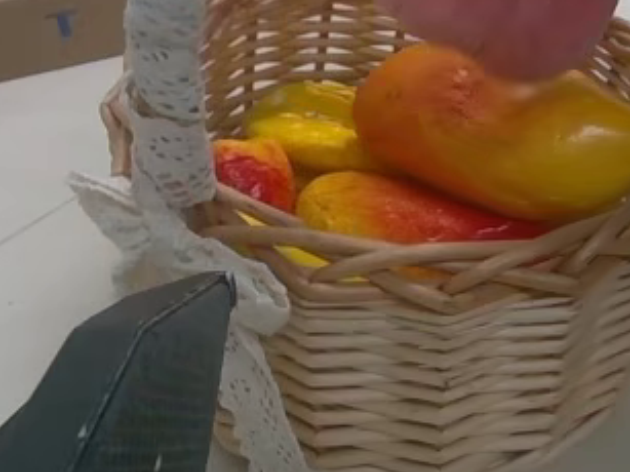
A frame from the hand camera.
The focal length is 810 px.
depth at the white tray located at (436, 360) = not found
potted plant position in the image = not in frame
